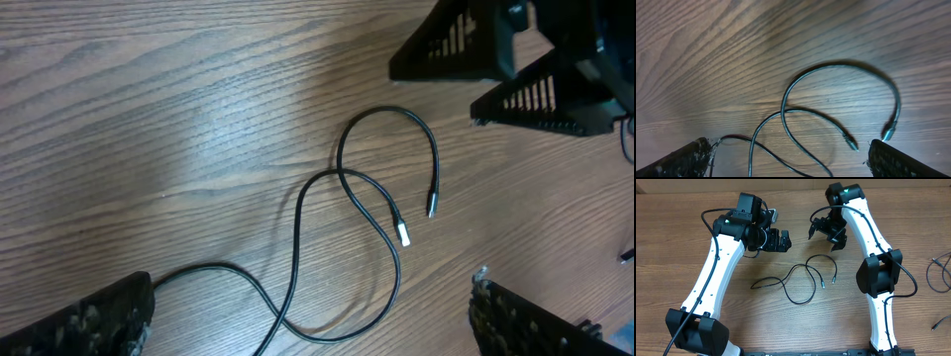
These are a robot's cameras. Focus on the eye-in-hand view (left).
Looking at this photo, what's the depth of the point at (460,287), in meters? 0.400 m
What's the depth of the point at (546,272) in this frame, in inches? 18.2 in
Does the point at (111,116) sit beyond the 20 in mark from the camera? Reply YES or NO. NO
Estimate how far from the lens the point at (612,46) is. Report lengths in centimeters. 14.0 cm
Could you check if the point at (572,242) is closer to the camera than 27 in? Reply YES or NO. YES
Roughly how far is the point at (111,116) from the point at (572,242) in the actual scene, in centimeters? 60.7 cm
